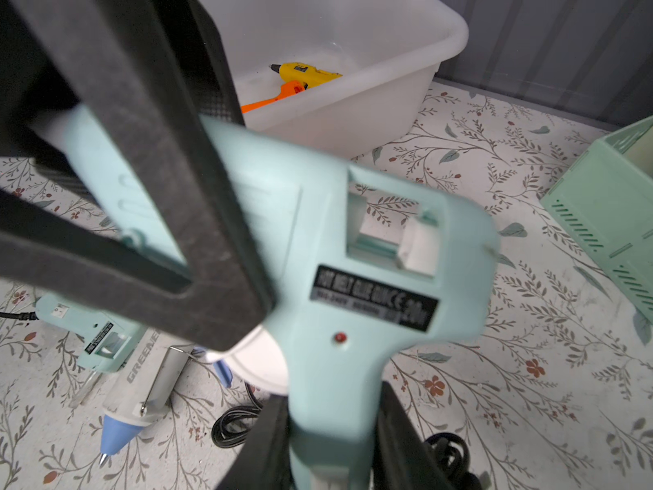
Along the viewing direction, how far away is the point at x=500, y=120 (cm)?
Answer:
around 38.1 centimeters
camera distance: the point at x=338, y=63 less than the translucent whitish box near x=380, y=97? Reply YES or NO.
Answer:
NO
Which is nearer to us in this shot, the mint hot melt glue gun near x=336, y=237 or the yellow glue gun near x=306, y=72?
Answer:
the mint hot melt glue gun
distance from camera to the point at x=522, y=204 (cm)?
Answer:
around 31.6 centimeters
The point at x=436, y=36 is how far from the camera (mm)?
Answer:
around 295 millimeters
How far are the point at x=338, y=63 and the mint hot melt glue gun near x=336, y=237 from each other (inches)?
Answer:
around 19.9 inches
